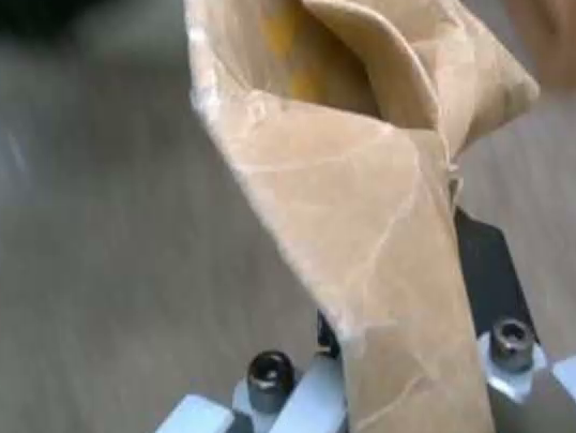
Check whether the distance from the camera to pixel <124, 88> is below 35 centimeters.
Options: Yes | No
No
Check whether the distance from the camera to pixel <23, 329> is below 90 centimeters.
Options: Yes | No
Yes
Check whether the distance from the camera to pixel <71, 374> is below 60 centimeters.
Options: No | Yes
Yes
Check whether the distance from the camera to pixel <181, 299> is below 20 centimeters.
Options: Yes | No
No
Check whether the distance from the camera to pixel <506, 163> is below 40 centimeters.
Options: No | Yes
No
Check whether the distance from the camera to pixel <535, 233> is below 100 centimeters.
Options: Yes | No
Yes
